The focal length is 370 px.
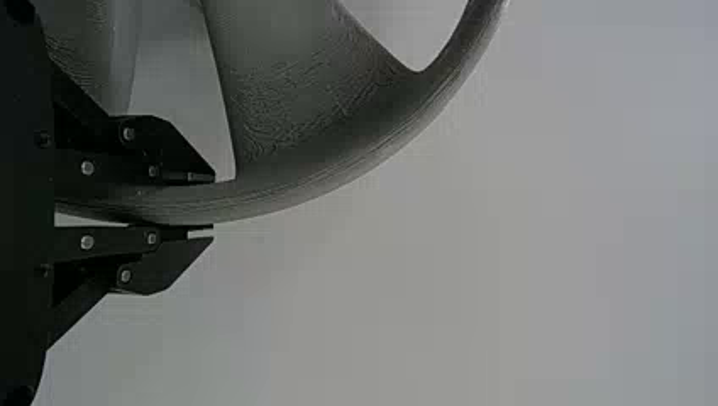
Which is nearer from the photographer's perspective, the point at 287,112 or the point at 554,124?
the point at 287,112

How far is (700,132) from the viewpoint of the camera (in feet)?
0.860

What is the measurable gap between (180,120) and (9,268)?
0.175m

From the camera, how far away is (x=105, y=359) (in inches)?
8.73

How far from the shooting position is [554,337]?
0.251 meters

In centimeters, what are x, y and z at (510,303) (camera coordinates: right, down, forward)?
(10.2, 6.6, 24.8)

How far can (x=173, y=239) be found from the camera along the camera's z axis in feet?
0.390

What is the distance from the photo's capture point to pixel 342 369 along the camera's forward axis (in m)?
0.237

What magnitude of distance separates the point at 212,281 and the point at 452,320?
158 millimetres

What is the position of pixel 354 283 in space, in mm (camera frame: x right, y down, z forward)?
(-4, 50, 237)

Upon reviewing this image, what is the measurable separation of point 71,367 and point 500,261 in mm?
278

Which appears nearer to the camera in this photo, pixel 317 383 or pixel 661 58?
pixel 317 383

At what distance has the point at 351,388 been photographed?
0.780 feet

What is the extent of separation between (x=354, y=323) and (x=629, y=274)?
0.647 ft

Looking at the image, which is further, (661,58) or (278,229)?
(661,58)

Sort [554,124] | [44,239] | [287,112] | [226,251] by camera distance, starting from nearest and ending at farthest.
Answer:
[44,239] → [287,112] → [226,251] → [554,124]

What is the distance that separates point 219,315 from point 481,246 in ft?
0.578

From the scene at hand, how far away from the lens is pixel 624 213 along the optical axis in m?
0.256

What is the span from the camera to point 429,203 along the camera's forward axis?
24.2 cm

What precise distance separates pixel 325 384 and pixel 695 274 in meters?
0.274

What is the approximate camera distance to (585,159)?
25.3cm

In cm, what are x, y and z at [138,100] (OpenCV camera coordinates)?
(-13.7, -6.5, 22.3)

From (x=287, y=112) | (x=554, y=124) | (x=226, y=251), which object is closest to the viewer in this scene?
(x=287, y=112)
